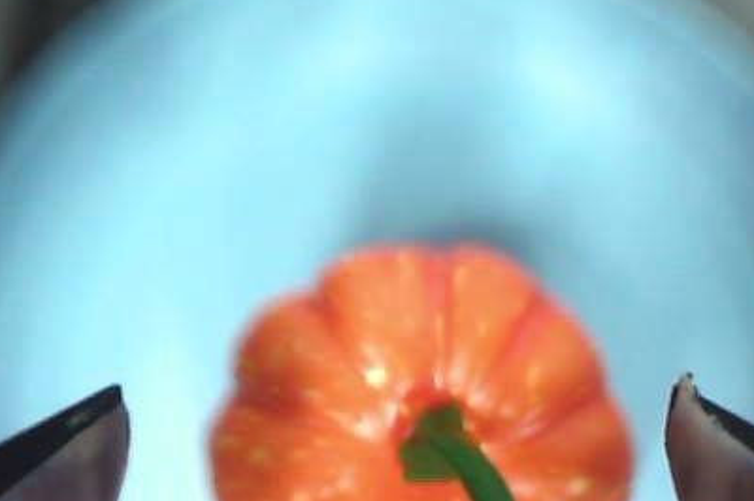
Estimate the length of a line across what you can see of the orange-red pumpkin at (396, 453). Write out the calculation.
Actual size ~ 7.0 cm
Edges: (214, 437), (631, 474)
Size in the image = sqrt((631 - 214)**2 + (474 - 437)**2) = 419 px
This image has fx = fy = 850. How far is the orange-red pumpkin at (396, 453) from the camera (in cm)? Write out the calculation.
Depth = focal length * actual size / size in the image = 850 * 7.0 / 419 = 14.2 cm
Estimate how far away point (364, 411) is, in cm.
14.0
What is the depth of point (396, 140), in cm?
20.3
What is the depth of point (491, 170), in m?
0.201
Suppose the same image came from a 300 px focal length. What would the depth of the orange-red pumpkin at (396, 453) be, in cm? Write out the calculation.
Depth = focal length * actual size / size in the image = 300 * 7.0 / 419 = 5.0 cm
